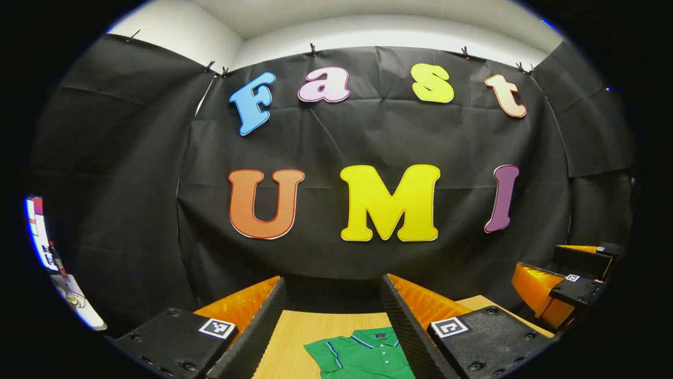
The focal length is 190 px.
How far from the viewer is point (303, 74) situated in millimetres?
714

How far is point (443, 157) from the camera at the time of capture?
24.09 inches

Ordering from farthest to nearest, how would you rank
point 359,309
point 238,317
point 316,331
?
point 359,309 > point 316,331 > point 238,317

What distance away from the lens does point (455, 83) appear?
0.605 meters

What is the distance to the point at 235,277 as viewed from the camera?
0.616 metres

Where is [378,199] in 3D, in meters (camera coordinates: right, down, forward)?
(0.144, 0.037, 0.625)

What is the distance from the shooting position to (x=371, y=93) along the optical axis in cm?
65.5

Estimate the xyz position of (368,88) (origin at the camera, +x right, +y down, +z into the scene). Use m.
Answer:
(0.132, -0.474, 0.659)

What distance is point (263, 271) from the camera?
615 millimetres

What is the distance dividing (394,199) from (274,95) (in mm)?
726

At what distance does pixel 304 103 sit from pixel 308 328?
985mm

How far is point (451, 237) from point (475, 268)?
207 mm

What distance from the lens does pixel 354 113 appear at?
65.8cm

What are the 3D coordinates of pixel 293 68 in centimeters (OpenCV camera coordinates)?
(-21.0, -67.9, 72.2)

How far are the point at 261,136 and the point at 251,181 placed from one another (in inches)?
8.66

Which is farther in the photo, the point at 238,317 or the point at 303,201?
the point at 303,201

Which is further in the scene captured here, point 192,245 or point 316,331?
point 192,245

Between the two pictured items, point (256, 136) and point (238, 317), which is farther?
point (256, 136)

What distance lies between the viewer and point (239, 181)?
664 mm

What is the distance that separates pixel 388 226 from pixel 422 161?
0.295 metres

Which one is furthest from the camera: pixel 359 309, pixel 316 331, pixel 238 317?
pixel 359 309

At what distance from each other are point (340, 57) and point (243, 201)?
0.869 meters

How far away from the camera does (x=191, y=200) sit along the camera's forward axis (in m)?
0.630
